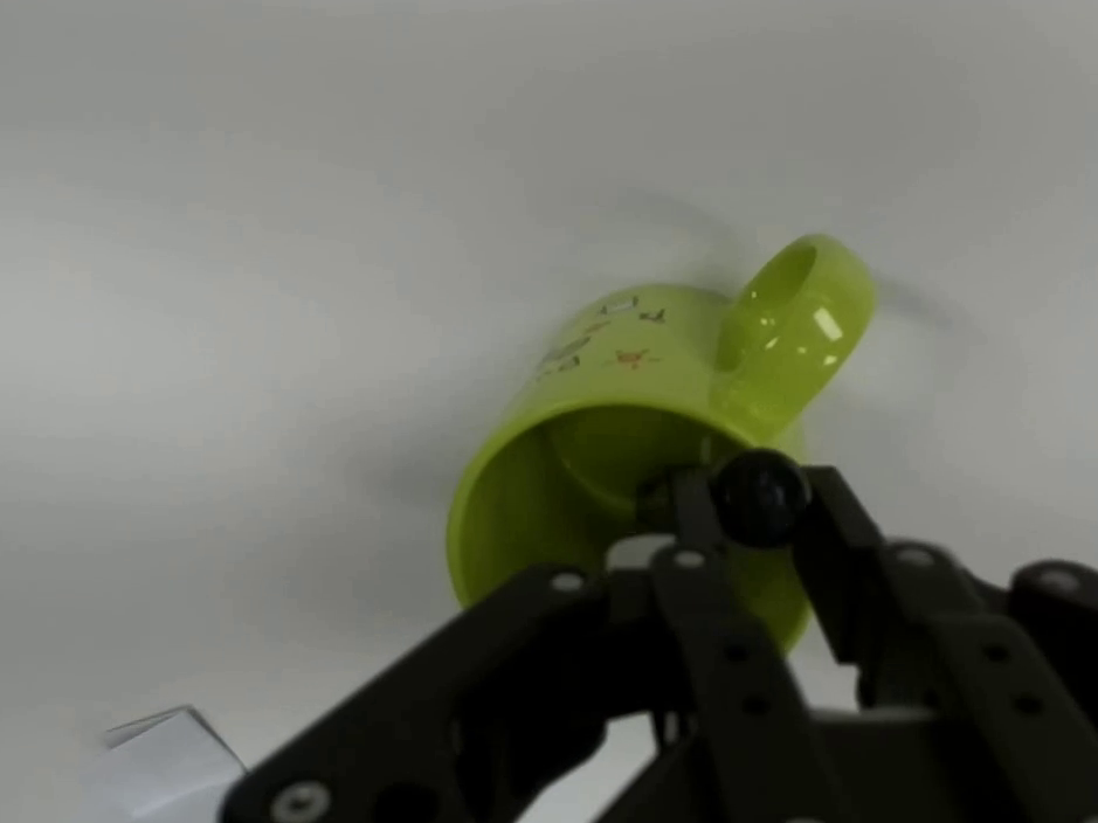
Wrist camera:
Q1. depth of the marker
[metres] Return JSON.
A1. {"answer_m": 0.159}

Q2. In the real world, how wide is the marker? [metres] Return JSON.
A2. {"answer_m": 0.017}

